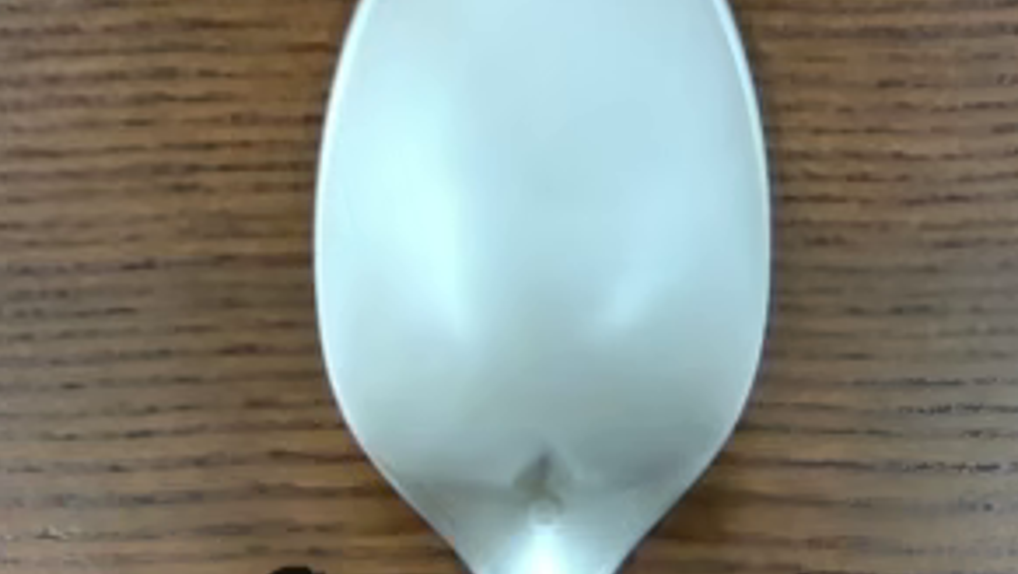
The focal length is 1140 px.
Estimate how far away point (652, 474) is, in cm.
9.8
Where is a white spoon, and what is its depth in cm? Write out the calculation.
Location: (540, 159)
Edge pixels: (323, 329), (764, 329)
Size in the image = 764 − 323 = 441 px
Real size ≈ 3.7 cm
Depth = focal length × real size ÷ size in the image = 1140 × 3.7 ÷ 441 = 9.6 cm
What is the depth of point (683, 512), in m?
0.104
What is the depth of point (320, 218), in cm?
9.2
